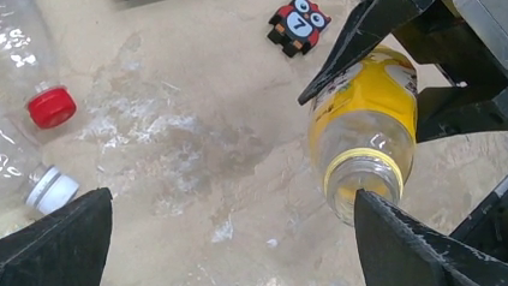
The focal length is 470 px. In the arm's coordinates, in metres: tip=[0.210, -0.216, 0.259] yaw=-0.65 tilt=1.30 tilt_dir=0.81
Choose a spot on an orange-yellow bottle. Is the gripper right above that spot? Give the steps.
Orange-yellow bottle: at (365, 112)
Going straight down, the gripper lands at: (114, 279)
Gap right in the image ≈ 0.071 m
Gap up in the image ≈ 0.054 m
Image right, in the arm's axes = (cos(yaw), sin(yaw)) = (cos(-0.65), sin(-0.65)) = (0.796, -0.605)
Image up, in the arm's axes = (-sin(yaw), cos(yaw)) = (0.605, 0.796)
Move = gap right * image right + gap up * image up = 0.071 * (0.796, -0.605) + 0.054 * (0.605, 0.796) = (0.089, 0.000) m
Target = tip + move = (0.210, -0.216) + (0.089, 0.000) = (0.299, -0.216) m
Distance to move = sqrt(0.089^2 + 0.000^2) = 0.089 m
Lined up (within 0.02 m)? 0.089 >= 0.02, so no
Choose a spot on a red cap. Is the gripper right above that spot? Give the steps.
Red cap: at (53, 106)
Going straight down, the gripper lands at: (114, 279)
Gap right in the image ≈ -0.064 m
Gap up in the image ≈ 0.112 m
Image right, in the arm's axes = (cos(yaw), sin(yaw)) = (cos(-0.65), sin(-0.65)) = (0.796, -0.605)
Image up, in the arm's axes = (-sin(yaw), cos(yaw)) = (0.605, 0.796)
Move = gap right * image right + gap up * image up = -0.064 * (0.796, -0.605) + 0.112 * (0.605, 0.796) = (0.017, 0.128) m
Target = tip + move = (0.210, -0.216) + (0.017, 0.128) = (0.227, -0.088) m
Distance to move = sqrt(0.017^2 + 0.128^2) = 0.129 m
Lined up (within 0.02 m)? 0.129 >= 0.02, so no
